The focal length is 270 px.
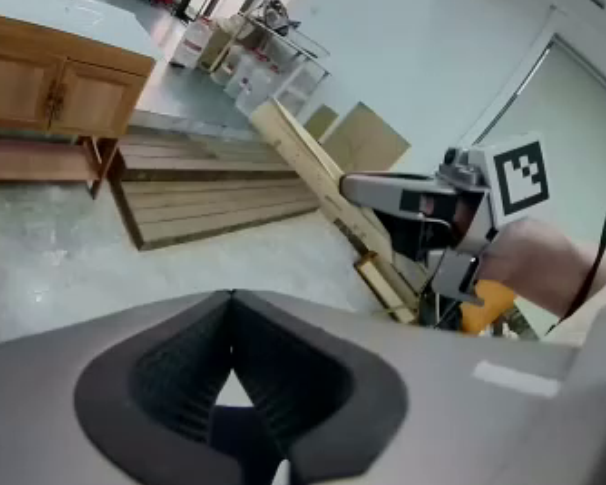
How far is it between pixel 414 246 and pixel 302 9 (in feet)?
9.900

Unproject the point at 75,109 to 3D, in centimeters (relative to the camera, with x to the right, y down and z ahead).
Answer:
(-69.5, -37.5, 58.4)

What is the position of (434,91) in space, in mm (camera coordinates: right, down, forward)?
(1136, -1143, 1989)

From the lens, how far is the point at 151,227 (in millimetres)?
1055

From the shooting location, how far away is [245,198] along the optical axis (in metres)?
1.668

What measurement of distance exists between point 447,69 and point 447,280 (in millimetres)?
2381

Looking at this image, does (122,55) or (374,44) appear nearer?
(122,55)

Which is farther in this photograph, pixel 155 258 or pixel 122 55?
pixel 155 258

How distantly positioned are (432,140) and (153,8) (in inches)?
164.37

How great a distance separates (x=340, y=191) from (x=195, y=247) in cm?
115.1

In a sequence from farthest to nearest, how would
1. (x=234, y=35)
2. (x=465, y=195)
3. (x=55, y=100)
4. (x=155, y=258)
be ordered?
(x=234, y=35)
(x=155, y=258)
(x=55, y=100)
(x=465, y=195)

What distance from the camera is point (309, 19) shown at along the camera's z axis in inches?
86.09

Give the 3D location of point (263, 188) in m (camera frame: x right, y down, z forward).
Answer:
(-0.268, -0.377, 1.896)

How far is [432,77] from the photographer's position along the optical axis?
1959 mm

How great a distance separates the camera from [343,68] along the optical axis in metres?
2.212

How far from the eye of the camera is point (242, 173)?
5.541ft

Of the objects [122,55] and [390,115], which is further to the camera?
[390,115]

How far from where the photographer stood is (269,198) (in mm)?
1862

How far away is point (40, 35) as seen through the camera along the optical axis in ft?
1.111

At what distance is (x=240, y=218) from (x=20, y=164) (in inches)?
43.70

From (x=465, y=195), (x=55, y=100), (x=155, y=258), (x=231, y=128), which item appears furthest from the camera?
(x=231, y=128)

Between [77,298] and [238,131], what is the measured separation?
5.018 feet

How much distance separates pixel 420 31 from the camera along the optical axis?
73.58 inches
